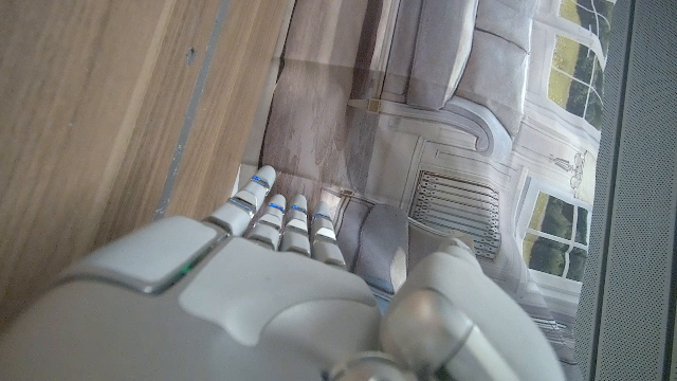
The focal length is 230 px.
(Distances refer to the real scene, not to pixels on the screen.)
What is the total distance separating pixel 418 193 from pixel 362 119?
19.1 cm

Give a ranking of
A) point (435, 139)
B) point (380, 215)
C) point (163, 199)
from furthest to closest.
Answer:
point (380, 215) > point (435, 139) > point (163, 199)

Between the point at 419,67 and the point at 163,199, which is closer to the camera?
the point at 163,199

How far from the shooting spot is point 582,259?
56.1 centimetres

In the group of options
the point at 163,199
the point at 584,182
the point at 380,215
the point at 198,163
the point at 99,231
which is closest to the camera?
the point at 99,231

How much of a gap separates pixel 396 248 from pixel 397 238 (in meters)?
0.020

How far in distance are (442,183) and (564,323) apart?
1.491ft

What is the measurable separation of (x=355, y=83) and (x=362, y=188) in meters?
0.212

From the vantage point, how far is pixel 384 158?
19.95 inches

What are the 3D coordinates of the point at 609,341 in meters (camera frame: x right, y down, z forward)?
(1.113, 0.541, 0.948)

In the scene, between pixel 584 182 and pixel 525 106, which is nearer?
pixel 525 106

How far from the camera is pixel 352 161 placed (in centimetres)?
52.7

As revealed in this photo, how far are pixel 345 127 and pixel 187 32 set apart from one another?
352 mm

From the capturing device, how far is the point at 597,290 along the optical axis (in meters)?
0.973

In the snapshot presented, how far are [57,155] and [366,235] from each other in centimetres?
46.6

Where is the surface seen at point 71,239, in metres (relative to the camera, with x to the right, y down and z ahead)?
(-0.164, 0.025, 0.147)

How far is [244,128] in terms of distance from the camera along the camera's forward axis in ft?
1.495

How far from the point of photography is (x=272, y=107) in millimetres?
514

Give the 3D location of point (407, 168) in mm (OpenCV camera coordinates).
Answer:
(157, -54, 497)

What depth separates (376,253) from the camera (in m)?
0.514

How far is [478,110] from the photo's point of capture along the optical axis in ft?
1.582

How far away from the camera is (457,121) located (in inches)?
18.81
